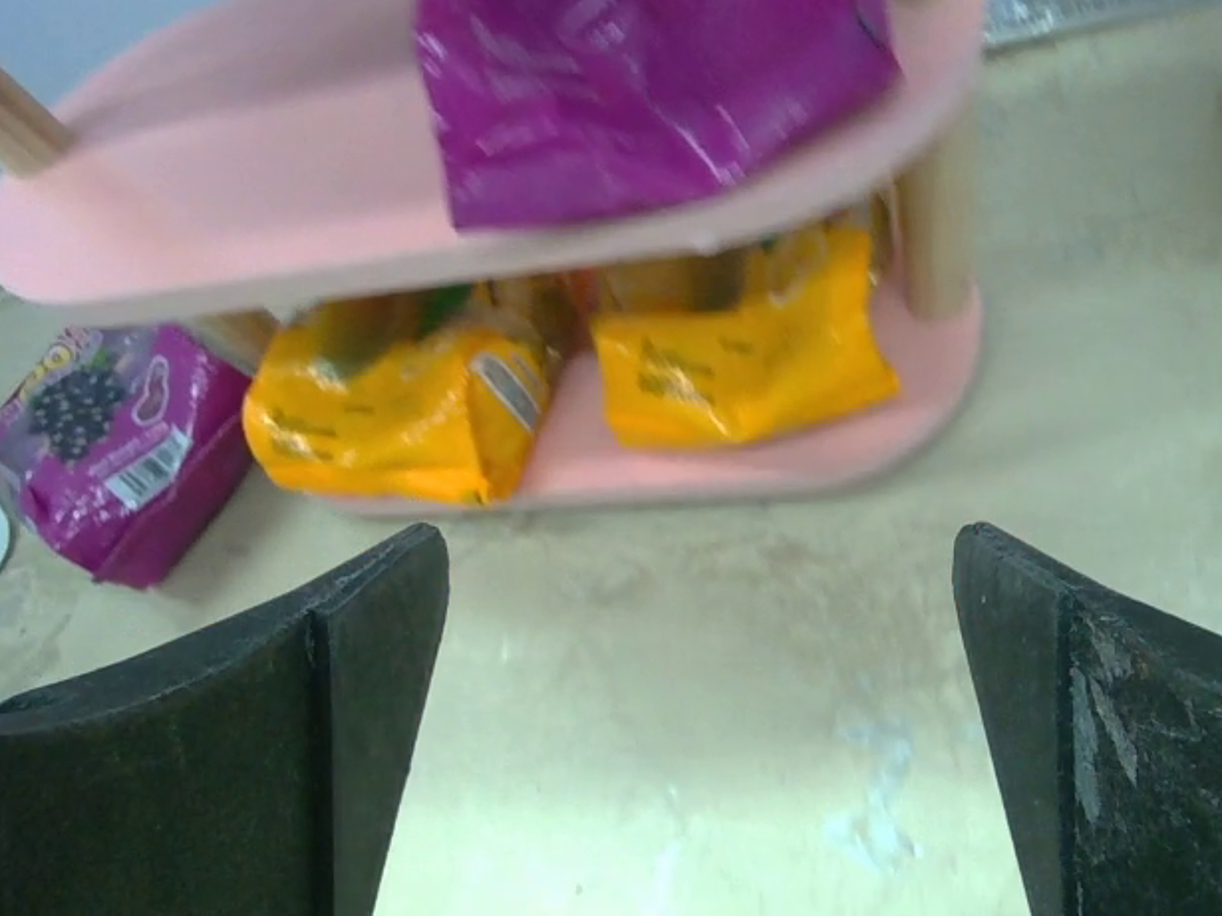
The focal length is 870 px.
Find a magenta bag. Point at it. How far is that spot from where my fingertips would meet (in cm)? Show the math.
Where the fingertips would meet: at (700, 541), depth: about 15.0 cm
Magenta bag: at (632, 80), depth: about 22.8 cm
Forward = object depth - fingertip depth = 22.8 - 15.0 = 7.8 cm
Right of the fingertips: about -1.9 cm
Down from the fingertips: about -11.4 cm
Straight-line distance = sqrt(forward^2 + right^2 + down^2) = sqrt(7.8^2 + (-1.9)^2 + (-11.4)^2) = 13.9 cm
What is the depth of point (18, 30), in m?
0.588
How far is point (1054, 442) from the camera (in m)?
0.390
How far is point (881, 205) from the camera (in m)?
0.358
